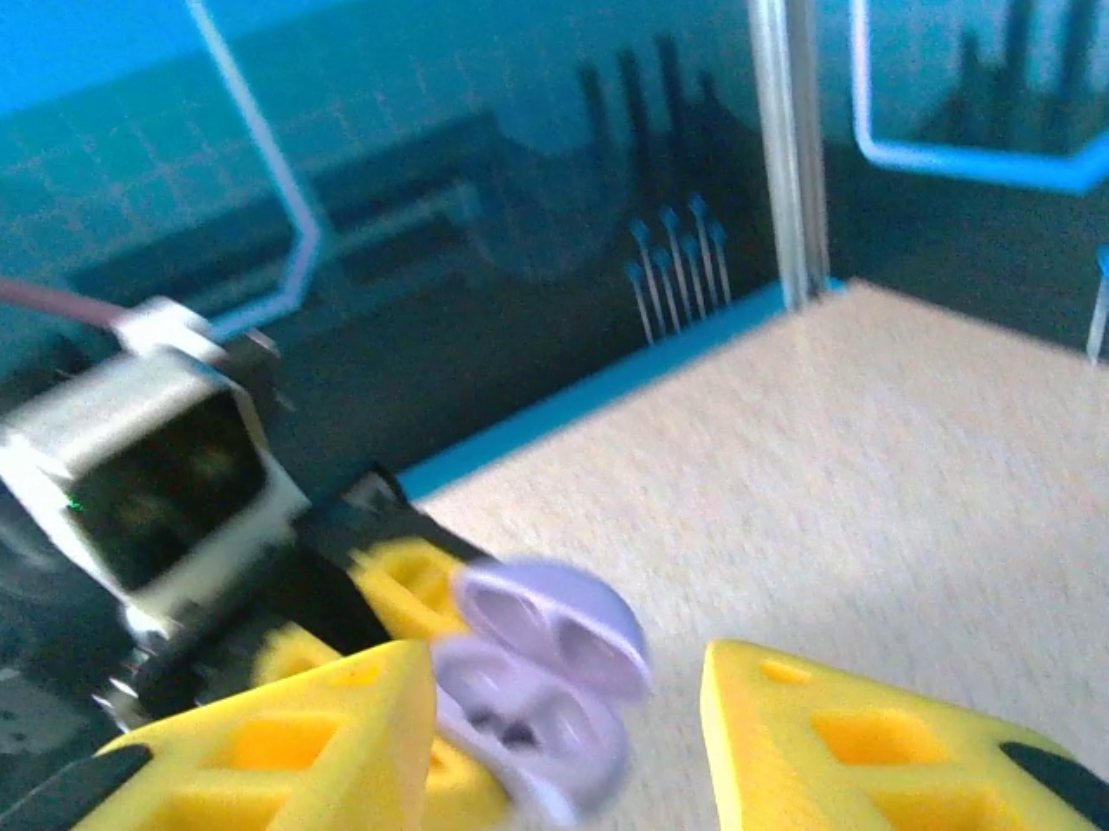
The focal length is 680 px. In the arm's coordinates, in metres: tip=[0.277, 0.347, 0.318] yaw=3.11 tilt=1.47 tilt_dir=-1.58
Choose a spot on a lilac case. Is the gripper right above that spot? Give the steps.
Lilac case: pixel (538, 684)
Where the gripper would land: below the picture
Offset right in the picture ≈ -0.016 m
Offset up in the picture ≈ 0.029 m
Picture right, in the arm's axes = (cos(yaw), sin(yaw)) = (cos(3.11), sin(3.11)) = (-1.000, 0.032)
Picture up, in the arm's axes = (-sin(yaw), cos(yaw)) = (-0.032, -1.000)
Move = offset right * picture right + offset up * picture up = -0.016 * (-1.000, 0.032) + 0.029 * (-0.032, -1.000) = (0.015, -0.030) m
Goal = tip + move = (0.277, 0.347) + (0.015, -0.030) = (0.292, 0.317) m
Length of the move = sqrt(0.015^2 + (-0.030)^2) = 0.034 m
Lined up (within 0.02 m)? 0.034 >= 0.02, so no
